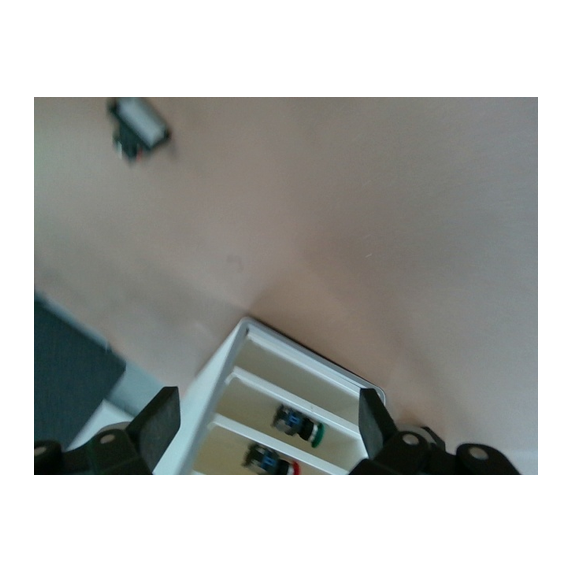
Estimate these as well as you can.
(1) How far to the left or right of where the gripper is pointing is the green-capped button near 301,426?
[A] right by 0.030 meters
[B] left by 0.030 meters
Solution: A
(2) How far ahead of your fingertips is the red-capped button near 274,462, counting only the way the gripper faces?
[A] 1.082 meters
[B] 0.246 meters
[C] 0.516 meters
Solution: B
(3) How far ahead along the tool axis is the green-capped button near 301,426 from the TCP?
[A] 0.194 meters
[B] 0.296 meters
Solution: B
